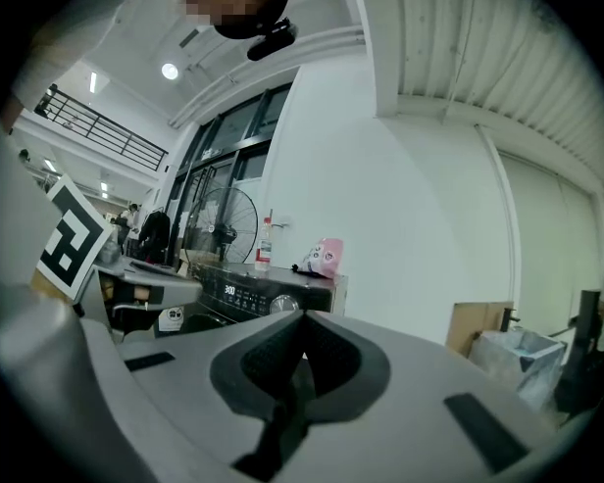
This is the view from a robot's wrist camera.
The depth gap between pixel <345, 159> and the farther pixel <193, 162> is 62.9 inches.
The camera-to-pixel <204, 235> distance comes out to 85.2 inches.
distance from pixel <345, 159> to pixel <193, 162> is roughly 135.9 inches
